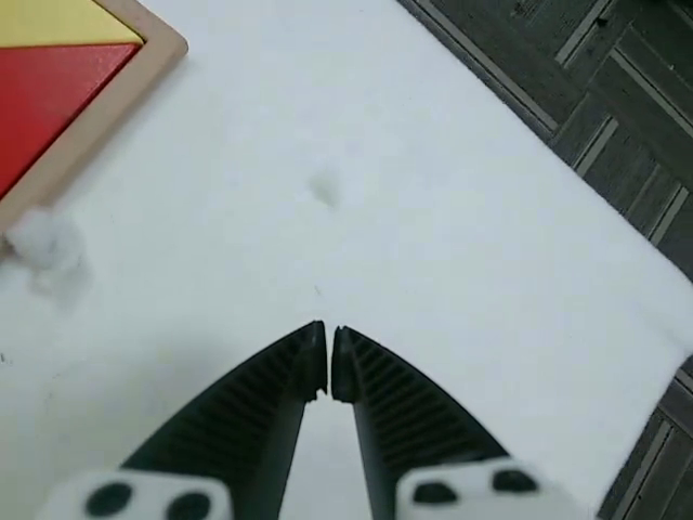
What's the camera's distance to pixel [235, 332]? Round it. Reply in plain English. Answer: From the viewpoint of this photo, pixel [235, 332] is 18 centimeters away.
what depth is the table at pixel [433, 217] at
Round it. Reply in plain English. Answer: The range from the camera to the table at pixel [433, 217] is 21 centimeters.
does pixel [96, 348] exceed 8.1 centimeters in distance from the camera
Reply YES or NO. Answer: YES
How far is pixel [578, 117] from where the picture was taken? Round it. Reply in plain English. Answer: The estimated depth of pixel [578, 117] from the camera is 117 centimeters.
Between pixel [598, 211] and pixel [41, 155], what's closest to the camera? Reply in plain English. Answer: From the camera's viewpoint, the closer of pixel [598, 211] and pixel [41, 155] is pixel [41, 155].
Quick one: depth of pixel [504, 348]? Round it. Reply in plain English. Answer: Pixel [504, 348] has a depth from the camera of 21 centimeters.
